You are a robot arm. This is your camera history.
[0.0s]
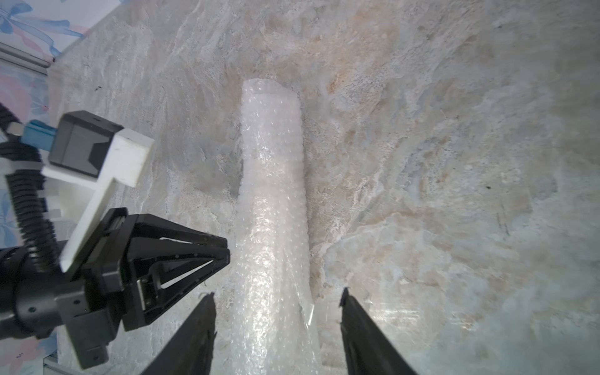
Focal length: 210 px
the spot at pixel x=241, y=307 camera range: 0.21m
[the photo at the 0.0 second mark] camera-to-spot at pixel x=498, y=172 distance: 0.20m
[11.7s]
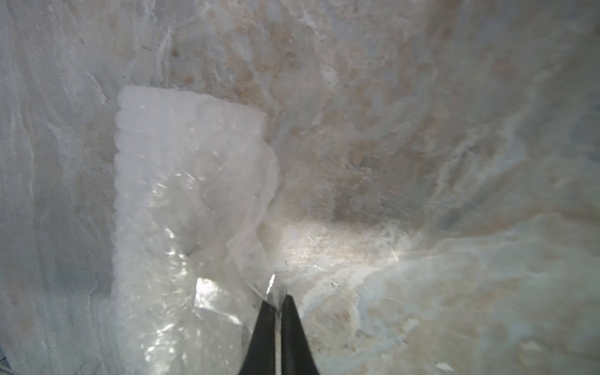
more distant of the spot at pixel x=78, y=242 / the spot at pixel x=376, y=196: the spot at pixel x=78, y=242
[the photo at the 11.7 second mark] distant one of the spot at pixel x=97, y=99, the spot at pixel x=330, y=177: the spot at pixel x=97, y=99
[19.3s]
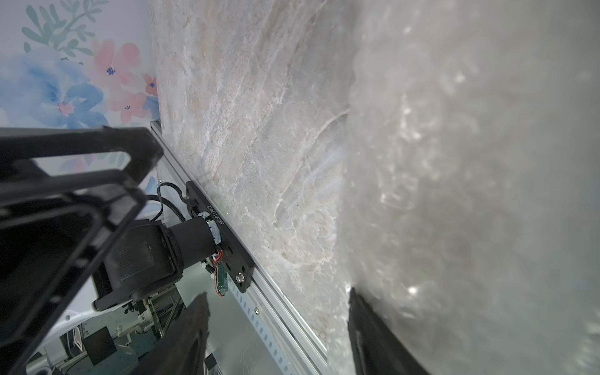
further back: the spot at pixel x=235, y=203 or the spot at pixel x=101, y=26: the spot at pixel x=101, y=26
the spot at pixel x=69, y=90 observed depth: 0.39m
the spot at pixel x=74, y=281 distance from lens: 0.08m
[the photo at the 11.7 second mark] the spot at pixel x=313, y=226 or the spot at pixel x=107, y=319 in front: the spot at pixel x=313, y=226
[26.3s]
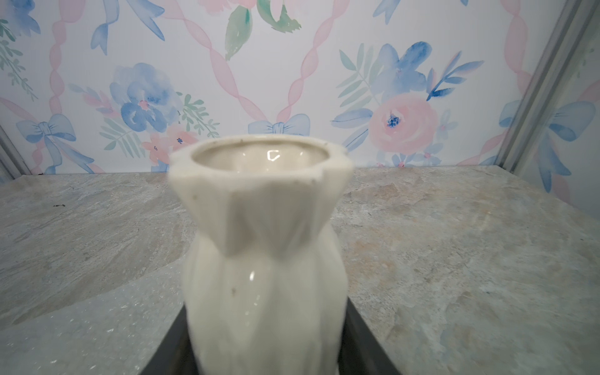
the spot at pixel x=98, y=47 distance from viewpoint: 0.42m
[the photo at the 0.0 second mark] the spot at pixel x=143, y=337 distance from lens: 0.38m
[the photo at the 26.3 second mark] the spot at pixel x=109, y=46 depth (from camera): 0.42m
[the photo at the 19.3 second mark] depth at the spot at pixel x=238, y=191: 0.27m
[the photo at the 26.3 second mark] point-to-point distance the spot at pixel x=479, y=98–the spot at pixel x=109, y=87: 0.78m
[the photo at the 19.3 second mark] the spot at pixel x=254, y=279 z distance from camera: 0.29m
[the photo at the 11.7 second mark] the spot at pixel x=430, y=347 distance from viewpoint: 0.13m
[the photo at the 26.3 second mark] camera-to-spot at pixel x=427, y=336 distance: 0.19m
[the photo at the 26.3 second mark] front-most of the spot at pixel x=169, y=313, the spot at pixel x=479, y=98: the spot at pixel x=169, y=313
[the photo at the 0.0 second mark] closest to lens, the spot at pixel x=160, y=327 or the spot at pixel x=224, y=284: the spot at pixel x=224, y=284
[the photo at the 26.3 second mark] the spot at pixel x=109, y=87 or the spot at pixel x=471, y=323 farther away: the spot at pixel x=109, y=87
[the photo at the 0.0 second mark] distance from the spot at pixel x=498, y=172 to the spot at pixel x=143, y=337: 0.56m
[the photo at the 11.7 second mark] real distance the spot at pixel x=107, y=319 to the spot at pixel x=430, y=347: 0.32m
